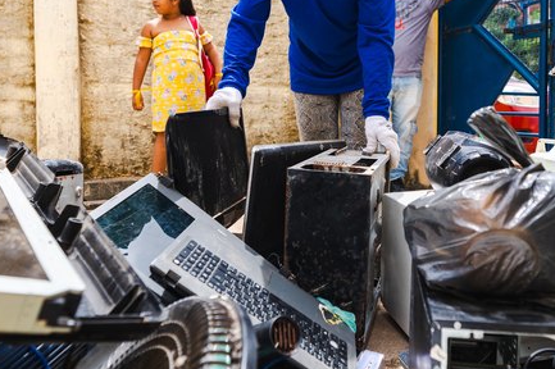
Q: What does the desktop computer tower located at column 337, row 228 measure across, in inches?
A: Somewhere near 7.3 inches.
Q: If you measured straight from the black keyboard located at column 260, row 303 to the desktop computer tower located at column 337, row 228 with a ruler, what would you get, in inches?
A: approx 10.3 inches
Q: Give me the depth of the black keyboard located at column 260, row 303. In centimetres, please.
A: Roughly 98.3 centimetres.
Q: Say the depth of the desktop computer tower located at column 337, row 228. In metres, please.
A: Somewhere near 1.183 metres.
